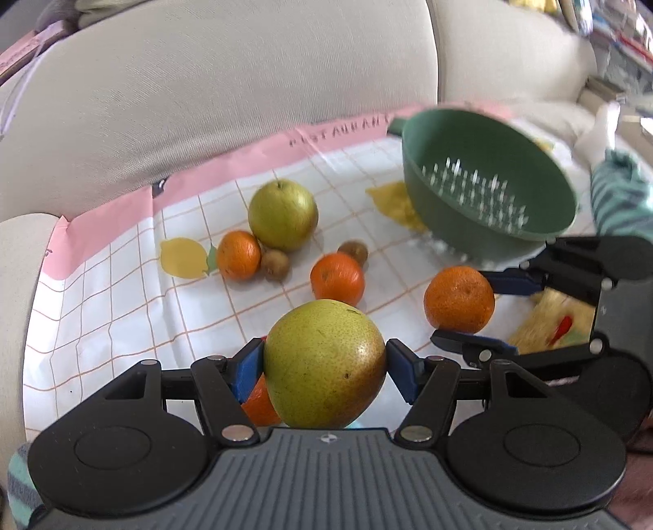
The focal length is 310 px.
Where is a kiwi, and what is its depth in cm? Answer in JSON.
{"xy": [353, 252], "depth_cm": 26.3}
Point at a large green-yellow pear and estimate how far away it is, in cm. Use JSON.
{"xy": [325, 363], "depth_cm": 12.1}
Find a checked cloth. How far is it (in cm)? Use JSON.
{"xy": [123, 285], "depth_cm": 27.5}
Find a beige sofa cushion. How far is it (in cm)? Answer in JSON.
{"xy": [245, 82], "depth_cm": 37.1}
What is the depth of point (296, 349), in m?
0.13
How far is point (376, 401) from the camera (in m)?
0.22
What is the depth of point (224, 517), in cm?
3.7
